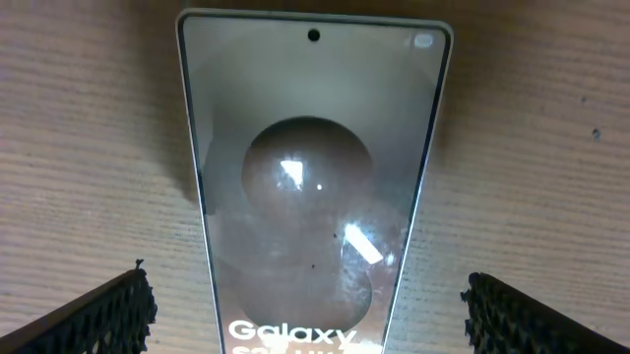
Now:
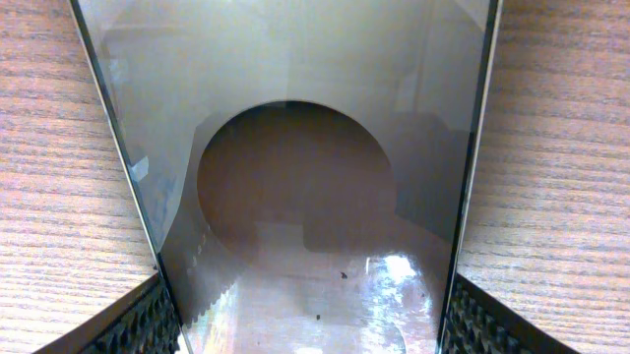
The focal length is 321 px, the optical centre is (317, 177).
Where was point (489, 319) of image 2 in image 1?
on the gripper
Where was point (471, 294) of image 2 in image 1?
on the gripper
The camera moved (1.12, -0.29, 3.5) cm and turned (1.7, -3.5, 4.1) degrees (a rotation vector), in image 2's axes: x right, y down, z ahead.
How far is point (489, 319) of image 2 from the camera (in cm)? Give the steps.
In image 1: it moves with the camera, so can't triangulate
Depth by eye: about 6.8 cm
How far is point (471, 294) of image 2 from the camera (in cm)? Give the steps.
In image 1: it moves with the camera, so can't triangulate
Depth by eye: about 7.8 cm
